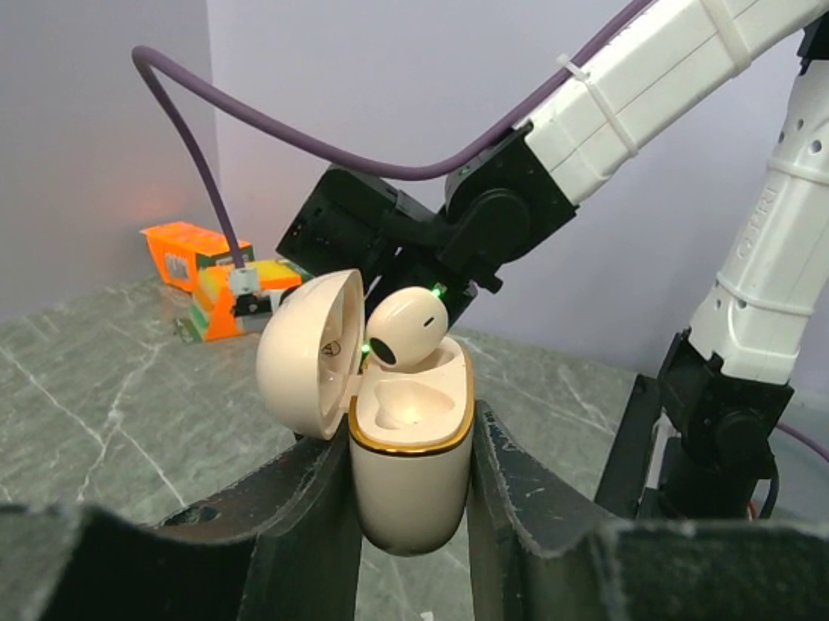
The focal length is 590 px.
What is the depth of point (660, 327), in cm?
72.7
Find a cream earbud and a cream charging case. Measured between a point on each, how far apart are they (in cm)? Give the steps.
Cream earbud: pixel (407, 326), depth ≈ 12.0 cm
Cream charging case: pixel (410, 416), depth ≈ 11.1 cm
Difference across the image ≈ 1.7 cm
Depth difference = 12.0 - 11.1 = 0.9 cm
Distance = sqrt(difference across the image^2 + depth difference^2) = sqrt(1.7^2 + 0.9^2) = 1.9 cm
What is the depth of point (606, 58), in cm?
31.1
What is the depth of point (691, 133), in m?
0.63
